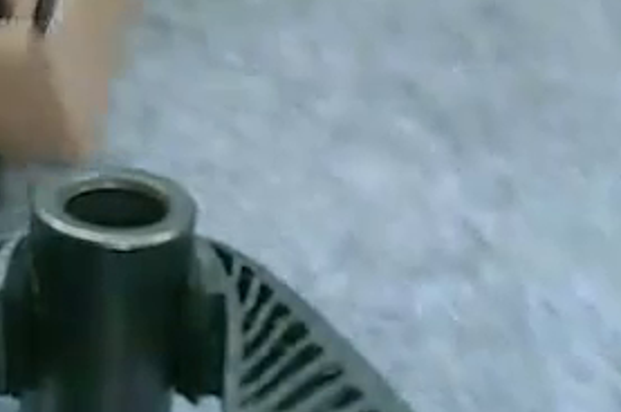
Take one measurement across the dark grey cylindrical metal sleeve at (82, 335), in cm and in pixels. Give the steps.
Real size ≈ 1.7 cm
Opposite edges: (30, 334), (178, 337)
Size in pixels = √((178 - 30)² + (337 - 334)²) = 148 px
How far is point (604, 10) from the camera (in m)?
0.256
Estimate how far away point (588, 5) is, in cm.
25.8
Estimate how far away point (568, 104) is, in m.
0.241
